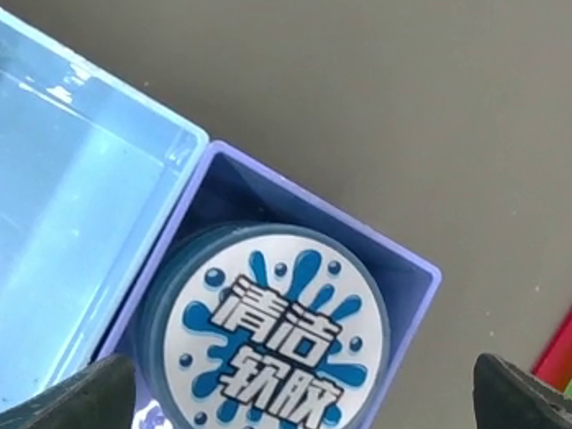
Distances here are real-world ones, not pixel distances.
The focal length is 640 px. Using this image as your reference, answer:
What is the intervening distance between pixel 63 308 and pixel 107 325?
7.0cm

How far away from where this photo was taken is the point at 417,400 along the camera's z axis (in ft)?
0.824

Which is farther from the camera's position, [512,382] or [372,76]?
[372,76]

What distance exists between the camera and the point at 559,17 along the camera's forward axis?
0.897 ft

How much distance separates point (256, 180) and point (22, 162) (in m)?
0.091

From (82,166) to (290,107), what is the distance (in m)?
0.077

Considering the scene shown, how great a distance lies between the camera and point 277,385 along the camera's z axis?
0.161 m

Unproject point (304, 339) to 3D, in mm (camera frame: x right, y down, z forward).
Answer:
(5, 32, 163)

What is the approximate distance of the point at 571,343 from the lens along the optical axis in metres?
0.266

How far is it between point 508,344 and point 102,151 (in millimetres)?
177

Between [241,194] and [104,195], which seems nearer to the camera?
[241,194]

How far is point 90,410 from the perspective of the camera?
0.117 metres

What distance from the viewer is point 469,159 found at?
26.1 cm

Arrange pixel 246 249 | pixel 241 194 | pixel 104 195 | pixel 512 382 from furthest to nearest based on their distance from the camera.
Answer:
pixel 104 195 → pixel 241 194 → pixel 246 249 → pixel 512 382

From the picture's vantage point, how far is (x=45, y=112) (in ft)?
0.707

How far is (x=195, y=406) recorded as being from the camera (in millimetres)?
156

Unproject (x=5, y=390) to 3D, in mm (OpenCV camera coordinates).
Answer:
(-92, 58, 209)

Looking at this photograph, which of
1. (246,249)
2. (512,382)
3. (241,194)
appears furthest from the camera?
(241,194)

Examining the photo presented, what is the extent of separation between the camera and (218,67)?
0.236 meters

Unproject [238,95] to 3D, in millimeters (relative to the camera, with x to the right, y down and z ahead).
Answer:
(-17, -42, 238)

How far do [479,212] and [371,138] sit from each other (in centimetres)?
5.5

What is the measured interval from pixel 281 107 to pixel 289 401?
11.8 cm

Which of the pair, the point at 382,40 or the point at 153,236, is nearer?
the point at 153,236
